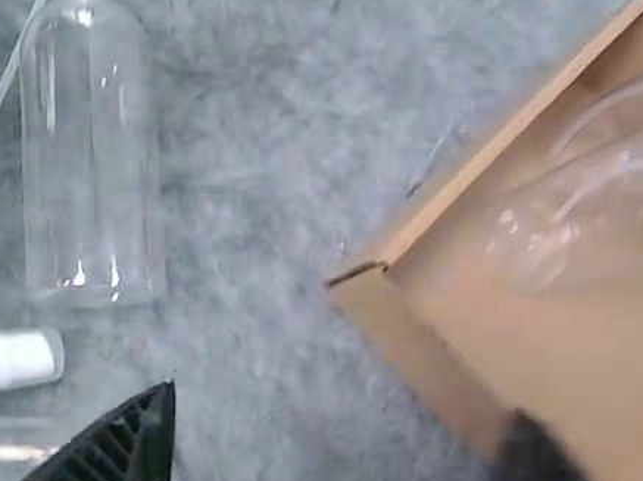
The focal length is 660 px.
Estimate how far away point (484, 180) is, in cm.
27.1
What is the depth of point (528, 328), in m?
0.264
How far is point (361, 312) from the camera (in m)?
0.229
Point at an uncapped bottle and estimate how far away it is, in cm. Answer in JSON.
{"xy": [90, 169], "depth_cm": 23.4}
